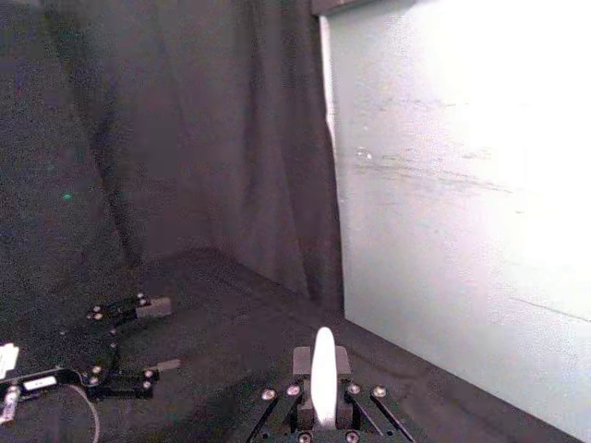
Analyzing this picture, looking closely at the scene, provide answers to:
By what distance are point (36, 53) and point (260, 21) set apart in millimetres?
414

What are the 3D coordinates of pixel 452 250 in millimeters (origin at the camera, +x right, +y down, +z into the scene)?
(309, 56, 710)

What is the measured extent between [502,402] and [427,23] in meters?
0.587

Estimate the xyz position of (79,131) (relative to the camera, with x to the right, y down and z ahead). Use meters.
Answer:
(-0.401, -0.169, 0.672)

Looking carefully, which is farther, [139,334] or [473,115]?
[473,115]

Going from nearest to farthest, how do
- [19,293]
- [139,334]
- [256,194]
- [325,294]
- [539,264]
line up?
[139,334] → [539,264] → [19,293] → [256,194] → [325,294]

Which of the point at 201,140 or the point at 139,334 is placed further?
the point at 201,140

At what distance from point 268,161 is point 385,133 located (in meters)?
0.274

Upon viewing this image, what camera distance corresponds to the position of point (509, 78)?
55.6 cm

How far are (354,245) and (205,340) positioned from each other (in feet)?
1.612

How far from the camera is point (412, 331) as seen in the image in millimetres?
849

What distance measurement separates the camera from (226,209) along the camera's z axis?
866 mm

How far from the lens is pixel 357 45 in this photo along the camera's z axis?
743 millimetres

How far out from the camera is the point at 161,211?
0.805 m

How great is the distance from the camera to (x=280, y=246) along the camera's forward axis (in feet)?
3.047

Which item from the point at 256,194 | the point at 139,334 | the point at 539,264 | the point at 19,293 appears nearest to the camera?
the point at 139,334

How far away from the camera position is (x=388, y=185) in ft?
2.570

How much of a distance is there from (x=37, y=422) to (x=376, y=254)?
68.3 centimetres

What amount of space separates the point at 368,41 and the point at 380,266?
49.0cm

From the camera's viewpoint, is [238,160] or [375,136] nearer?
[375,136]

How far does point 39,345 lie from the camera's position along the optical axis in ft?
1.062

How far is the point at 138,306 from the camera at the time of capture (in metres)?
0.371

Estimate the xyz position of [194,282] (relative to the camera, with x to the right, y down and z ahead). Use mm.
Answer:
(-192, 117, 694)
